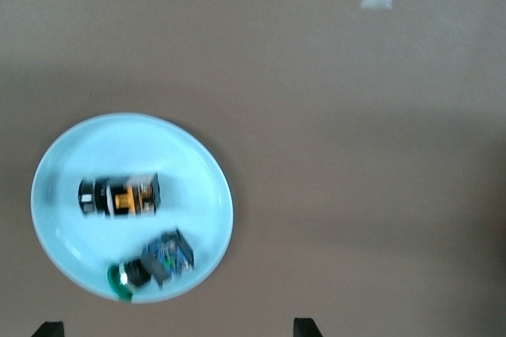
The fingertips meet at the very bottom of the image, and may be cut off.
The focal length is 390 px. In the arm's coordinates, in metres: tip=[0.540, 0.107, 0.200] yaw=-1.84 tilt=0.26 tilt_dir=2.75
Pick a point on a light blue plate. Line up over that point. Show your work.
Light blue plate: at (110, 145)
Going straight down, the gripper lands at: (201, 172)
Gap right in the image ≈ -0.081 m
Gap up in the image ≈ 0.027 m
Image right, in the arm's axes = (cos(yaw), sin(yaw)) = (cos(-1.84), sin(-1.84)) = (-0.266, -0.964)
Image up, in the arm's axes = (-sin(yaw), cos(yaw)) = (0.964, -0.266)
Move = gap right × image right + gap up × image up = -0.081 × (-0.266, -0.964) + 0.027 × (0.964, -0.266) = (0.048, 0.071) m
Target = tip + move = (0.540, 0.107) + (0.048, 0.071) = (0.588, 0.178) m
Length of the move = √(0.048² + 0.071²) = 0.086 m
Lined up before moving (within 0.02 m)? 0.086 ≥ 0.02, so no
